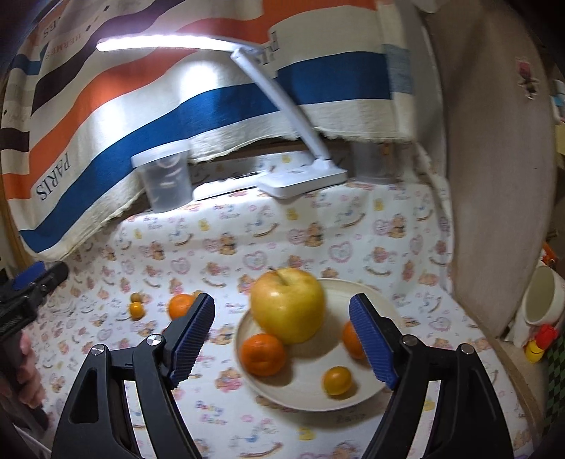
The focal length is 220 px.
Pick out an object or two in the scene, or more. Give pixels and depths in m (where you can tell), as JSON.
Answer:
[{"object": "wooden panel", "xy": [494, 176]}, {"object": "big yellow apple", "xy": [287, 305], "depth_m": 0.205}, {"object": "white mug", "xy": [542, 300]}, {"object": "white plate", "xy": [310, 395], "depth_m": 0.168}, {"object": "small yellow fruit", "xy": [337, 380], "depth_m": 0.159}]

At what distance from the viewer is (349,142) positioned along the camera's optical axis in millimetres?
324

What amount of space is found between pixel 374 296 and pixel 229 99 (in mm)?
358

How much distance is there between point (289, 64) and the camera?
0.733ft

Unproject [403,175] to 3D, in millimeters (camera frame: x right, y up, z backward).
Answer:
(214, 111, -331)

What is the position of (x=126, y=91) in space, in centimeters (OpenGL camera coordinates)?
(-27.2, 25.5, -23.8)

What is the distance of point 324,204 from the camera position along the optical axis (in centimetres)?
30.0

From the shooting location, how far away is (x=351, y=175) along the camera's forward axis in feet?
1.10

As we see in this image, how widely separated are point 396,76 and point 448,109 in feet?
0.47

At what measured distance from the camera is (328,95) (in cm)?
22.4

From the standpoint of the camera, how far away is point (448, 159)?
25.7 cm

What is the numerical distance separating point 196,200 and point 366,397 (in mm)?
351

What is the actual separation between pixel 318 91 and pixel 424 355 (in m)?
0.29

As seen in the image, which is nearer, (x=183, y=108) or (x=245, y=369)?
(x=245, y=369)

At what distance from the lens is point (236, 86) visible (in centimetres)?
28.3

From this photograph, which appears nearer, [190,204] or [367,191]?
[367,191]

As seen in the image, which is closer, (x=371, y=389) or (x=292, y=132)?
(x=371, y=389)

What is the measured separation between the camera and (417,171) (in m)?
0.32
